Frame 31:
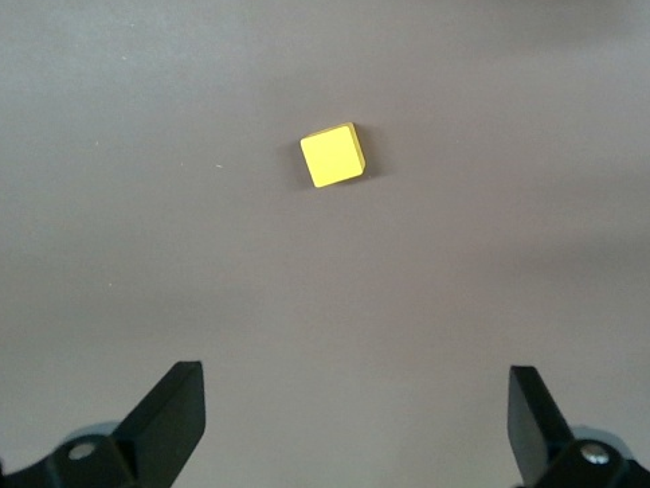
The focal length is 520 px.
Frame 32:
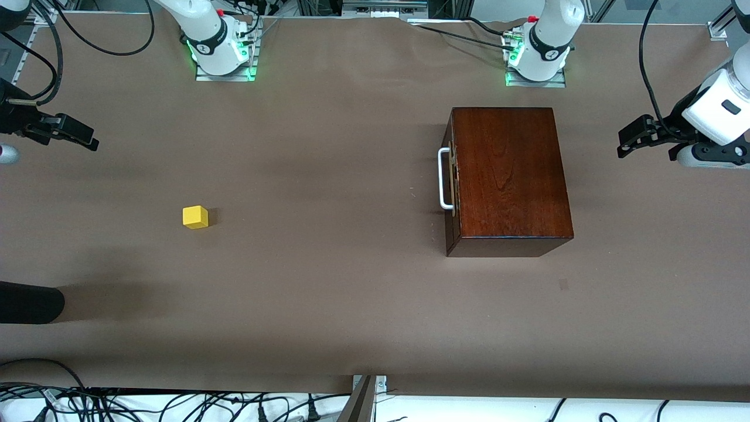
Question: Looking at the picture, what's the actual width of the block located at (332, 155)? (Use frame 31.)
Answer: ~5.7 cm

